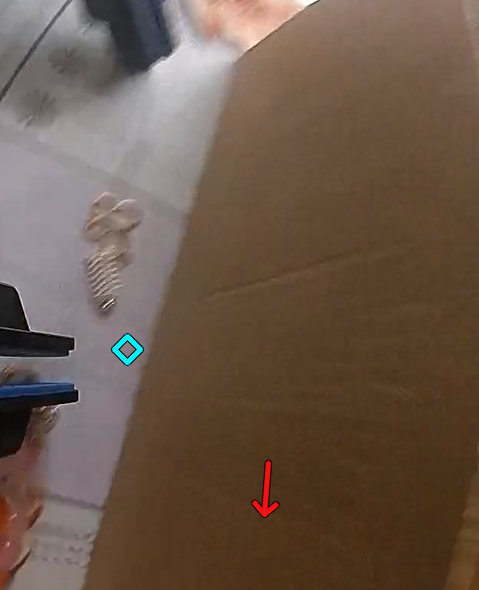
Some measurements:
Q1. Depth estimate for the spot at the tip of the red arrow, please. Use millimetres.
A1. 73

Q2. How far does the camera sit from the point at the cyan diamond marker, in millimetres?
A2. 142

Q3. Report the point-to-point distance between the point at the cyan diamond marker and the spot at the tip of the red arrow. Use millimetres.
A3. 82

